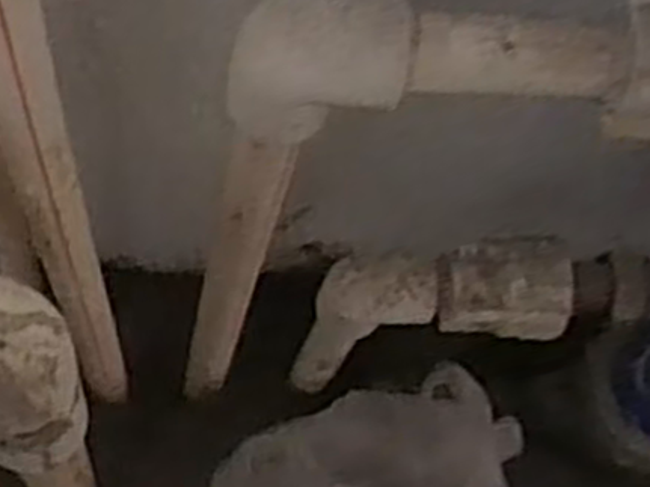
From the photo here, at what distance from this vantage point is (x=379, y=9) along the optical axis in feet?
0.950

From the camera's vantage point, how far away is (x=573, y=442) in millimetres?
652

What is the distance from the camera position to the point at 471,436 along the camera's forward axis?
0.555 metres

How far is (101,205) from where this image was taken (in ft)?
1.765

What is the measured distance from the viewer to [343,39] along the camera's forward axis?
0.285m

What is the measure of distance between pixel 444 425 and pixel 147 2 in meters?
0.262

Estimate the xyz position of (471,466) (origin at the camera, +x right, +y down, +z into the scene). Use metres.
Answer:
(0.067, 0.104, 0.550)

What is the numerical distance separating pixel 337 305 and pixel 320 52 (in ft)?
0.656

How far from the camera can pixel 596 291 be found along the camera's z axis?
49.1 cm

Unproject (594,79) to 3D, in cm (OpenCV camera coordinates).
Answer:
(6.6, -4.0, 30.4)

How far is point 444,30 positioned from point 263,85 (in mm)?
46

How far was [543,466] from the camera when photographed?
2.237 ft

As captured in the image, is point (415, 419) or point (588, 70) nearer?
point (588, 70)

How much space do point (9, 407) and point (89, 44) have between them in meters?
0.144

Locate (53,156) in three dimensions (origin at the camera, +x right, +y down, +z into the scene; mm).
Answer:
(-77, -25, 325)

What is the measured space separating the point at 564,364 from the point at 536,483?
8.2 cm

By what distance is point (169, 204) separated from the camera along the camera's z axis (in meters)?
0.535

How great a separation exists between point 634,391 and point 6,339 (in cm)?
37.8

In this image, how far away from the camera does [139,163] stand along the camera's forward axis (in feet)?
1.686
